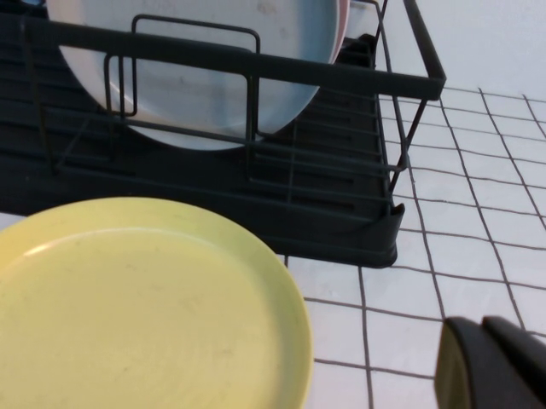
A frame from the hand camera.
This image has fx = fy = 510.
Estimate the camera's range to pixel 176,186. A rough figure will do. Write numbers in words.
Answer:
Thirty-five centimetres
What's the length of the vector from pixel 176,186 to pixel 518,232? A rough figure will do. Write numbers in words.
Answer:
Twenty-six centimetres
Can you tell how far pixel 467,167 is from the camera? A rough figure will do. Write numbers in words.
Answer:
Forty-five centimetres
